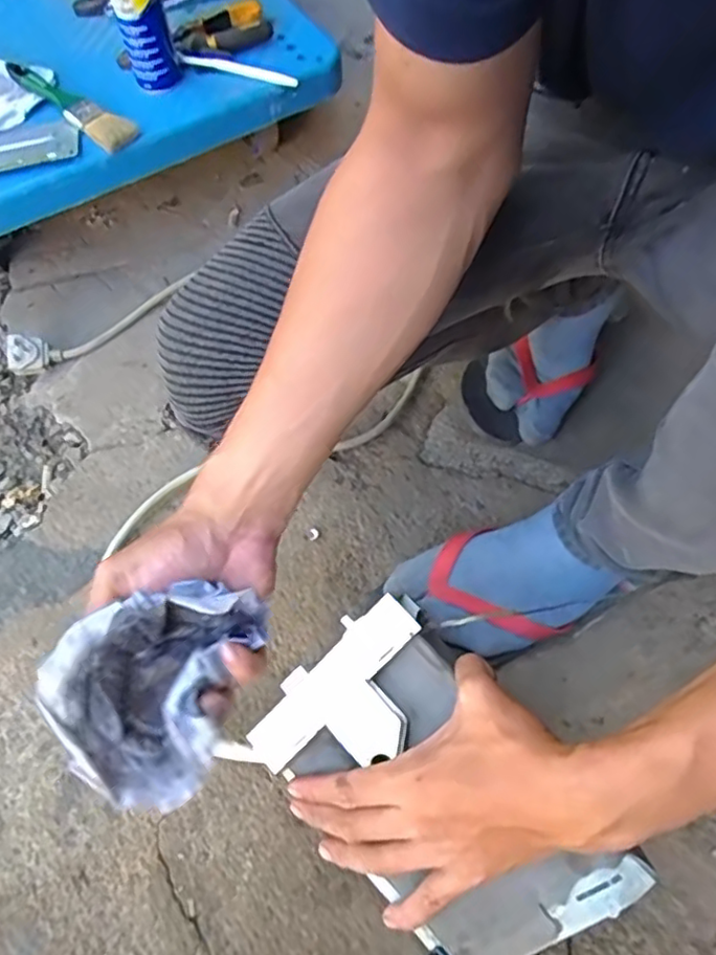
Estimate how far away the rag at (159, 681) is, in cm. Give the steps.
Edge pixels: (54, 646), (264, 645)
True size across the line of sight ≈ 12.8 cm
Apparent size = √((264 - 54)² + (646 - 645)²) = 210 px
Focal length ≈ 640 px
Depth = focal length · true size / apparent size = 640 · 12.8 / 210 = 39.0 cm
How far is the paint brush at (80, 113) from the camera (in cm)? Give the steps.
Edge pixels: (4, 65), (135, 139)
True size across the line of sight ≈ 16.6 cm
Apparent size = √((135 - 4)² + (139 - 65)²) = 150 px
Depth = focal length · true size / apparent size = 640 · 16.6 / 150 = 70.8 cm
